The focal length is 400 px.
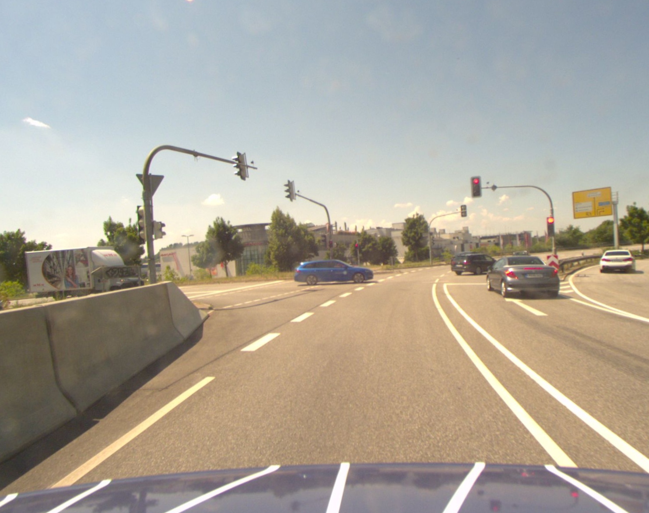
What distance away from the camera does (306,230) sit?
59722mm

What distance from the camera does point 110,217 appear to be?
48.7 metres

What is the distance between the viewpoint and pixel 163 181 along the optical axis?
44.5 feet

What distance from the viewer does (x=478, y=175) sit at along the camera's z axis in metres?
25.6

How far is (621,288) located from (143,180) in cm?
1832

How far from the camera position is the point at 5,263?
49.7 meters

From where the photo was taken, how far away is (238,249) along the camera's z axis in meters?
53.8

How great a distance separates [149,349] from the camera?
6.51 m

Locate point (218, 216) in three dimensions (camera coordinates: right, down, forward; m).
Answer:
(-13.60, -5.07, 52.68)

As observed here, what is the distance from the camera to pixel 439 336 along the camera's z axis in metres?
7.69

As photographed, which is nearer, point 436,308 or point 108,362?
point 108,362

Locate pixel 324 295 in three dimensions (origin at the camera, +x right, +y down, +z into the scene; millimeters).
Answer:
(48, 1685, 16981)

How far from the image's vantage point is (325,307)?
42.8 ft

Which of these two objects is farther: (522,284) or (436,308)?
(522,284)

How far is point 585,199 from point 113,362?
5691 cm

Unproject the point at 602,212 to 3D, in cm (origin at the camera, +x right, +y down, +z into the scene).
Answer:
(3452, -533, 4742)

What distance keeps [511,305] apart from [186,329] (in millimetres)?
9063

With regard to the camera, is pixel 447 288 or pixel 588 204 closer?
pixel 447 288

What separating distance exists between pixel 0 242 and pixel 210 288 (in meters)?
38.4

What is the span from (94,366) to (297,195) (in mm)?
21949

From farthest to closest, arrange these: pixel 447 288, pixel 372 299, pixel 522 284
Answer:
1. pixel 447 288
2. pixel 372 299
3. pixel 522 284

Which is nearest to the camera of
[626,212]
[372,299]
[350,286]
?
[372,299]

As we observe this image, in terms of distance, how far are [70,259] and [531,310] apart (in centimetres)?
2640
